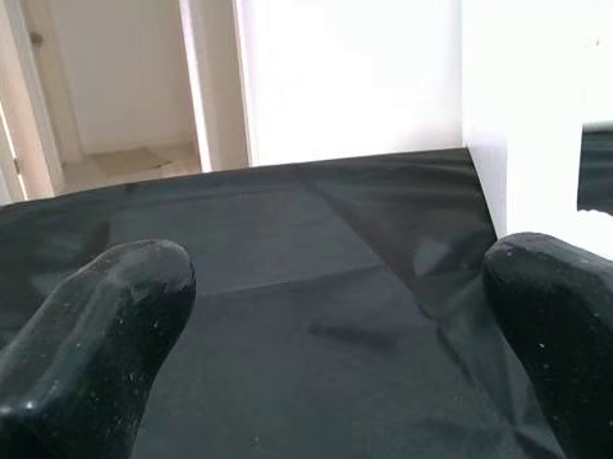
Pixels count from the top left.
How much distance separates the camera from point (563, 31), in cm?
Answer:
Its depth is about 28.5 centimeters.
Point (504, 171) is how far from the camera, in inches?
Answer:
Point (504, 171) sits about 13.3 inches away.
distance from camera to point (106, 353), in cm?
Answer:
About 6.5 centimeters.
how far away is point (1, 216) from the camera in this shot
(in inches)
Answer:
Approximately 21.0 inches.
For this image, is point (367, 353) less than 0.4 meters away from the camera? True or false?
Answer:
True.
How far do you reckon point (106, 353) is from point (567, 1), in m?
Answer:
Close to 0.303 meters.
